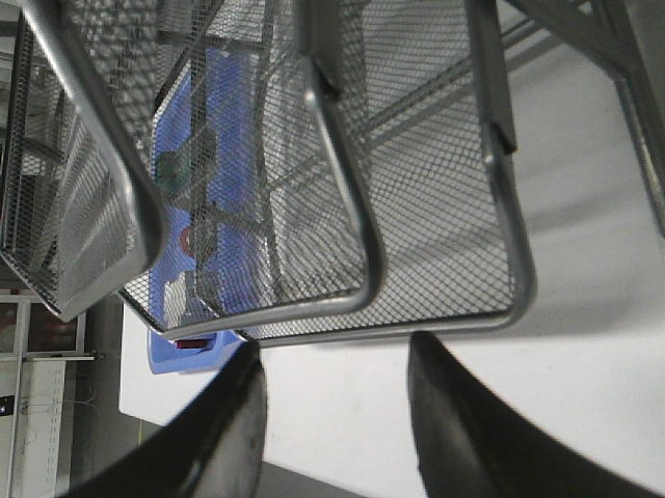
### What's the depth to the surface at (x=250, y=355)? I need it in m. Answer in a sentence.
Looking through the camera, the surface at (x=250, y=355) is about 0.102 m away.

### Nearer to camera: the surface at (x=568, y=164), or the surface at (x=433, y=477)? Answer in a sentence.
Weighing the surface at (x=568, y=164) against the surface at (x=433, y=477) for camera distance, the nearer is the surface at (x=433, y=477).

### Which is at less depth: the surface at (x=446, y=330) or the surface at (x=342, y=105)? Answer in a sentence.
Comparing the surface at (x=446, y=330) and the surface at (x=342, y=105), the smaller distance from the camera belongs to the surface at (x=342, y=105).

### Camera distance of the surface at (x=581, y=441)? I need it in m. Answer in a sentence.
In camera coordinates, the surface at (x=581, y=441) has a depth of 0.190 m.

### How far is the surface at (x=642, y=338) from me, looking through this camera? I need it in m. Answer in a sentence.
The surface at (x=642, y=338) sits 0.175 m from the camera.

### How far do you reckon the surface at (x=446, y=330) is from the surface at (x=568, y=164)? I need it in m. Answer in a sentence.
The distance of the surface at (x=446, y=330) from the surface at (x=568, y=164) is about 0.082 m.

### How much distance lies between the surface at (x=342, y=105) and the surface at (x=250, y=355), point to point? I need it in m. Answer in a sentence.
A string stretched from the surface at (x=342, y=105) to the surface at (x=250, y=355) would measure 0.057 m.

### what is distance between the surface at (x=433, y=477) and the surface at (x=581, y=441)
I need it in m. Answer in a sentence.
The direct distance between the surface at (x=433, y=477) and the surface at (x=581, y=441) works out to 0.125 m.

